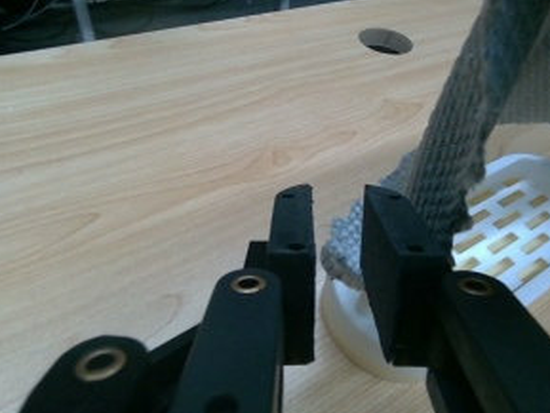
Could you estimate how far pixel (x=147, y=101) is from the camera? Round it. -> Around 0.28 meters.
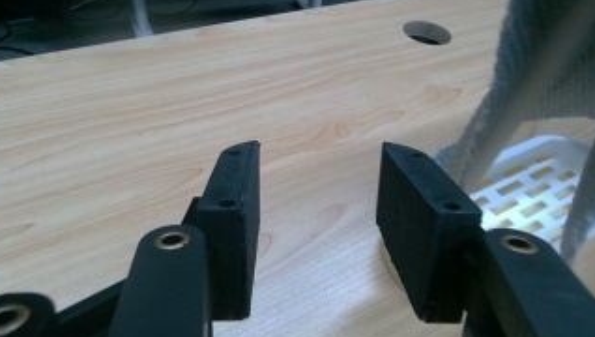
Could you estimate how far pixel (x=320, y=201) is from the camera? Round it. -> Around 0.25 meters.
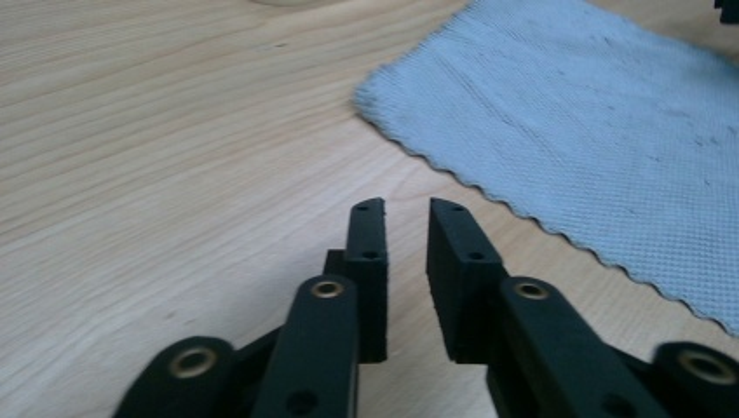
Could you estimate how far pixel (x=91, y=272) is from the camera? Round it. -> Around 0.12 meters.
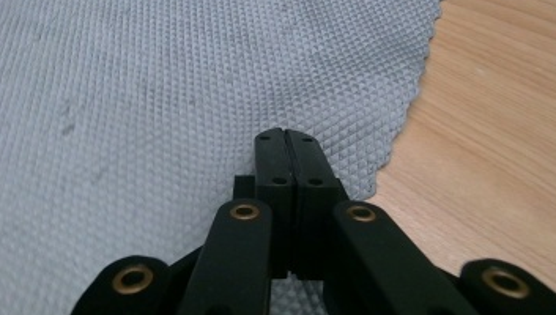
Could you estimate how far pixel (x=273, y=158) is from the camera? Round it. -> Around 0.09 meters.
